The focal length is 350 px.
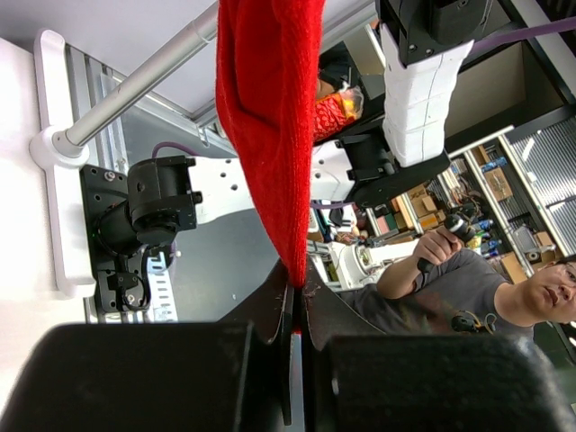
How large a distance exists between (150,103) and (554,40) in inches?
155.27

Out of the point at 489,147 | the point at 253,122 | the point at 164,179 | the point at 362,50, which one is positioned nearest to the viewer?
the point at 253,122

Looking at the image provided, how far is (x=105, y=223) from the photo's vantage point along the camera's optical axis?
42.1 cm

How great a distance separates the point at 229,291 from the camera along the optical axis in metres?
0.63

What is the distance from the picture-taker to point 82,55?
0.54m

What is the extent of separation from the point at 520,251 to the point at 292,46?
3.46 m

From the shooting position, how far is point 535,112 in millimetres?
3385

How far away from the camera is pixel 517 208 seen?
304.4 centimetres

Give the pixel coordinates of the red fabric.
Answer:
(270, 117)

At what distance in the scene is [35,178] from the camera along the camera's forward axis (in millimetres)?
400

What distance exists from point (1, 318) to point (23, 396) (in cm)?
38.3

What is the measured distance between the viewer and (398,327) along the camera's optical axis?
112.9cm

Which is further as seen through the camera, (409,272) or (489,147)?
(489,147)

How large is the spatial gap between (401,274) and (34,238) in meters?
1.01

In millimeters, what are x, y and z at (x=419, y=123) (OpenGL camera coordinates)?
(128, 93, -352)

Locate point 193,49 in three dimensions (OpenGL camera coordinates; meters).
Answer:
(-0.095, 0.160, -0.333)

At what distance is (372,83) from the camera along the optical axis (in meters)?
4.04
